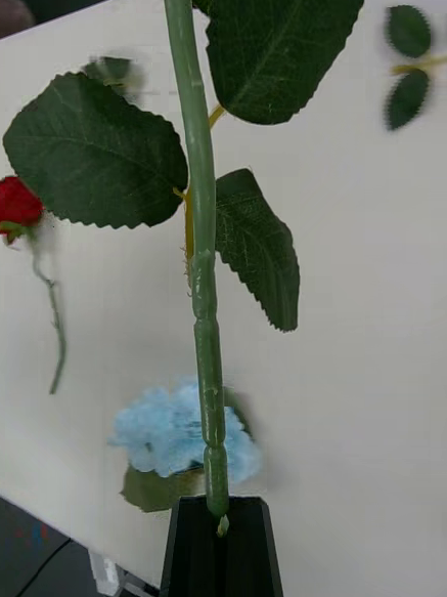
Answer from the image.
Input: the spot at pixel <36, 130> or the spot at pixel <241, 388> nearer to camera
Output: The spot at pixel <36, 130>.
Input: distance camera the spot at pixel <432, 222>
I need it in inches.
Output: ~13.0 inches.
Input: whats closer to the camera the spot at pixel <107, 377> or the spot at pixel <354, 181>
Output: The spot at pixel <354, 181>.
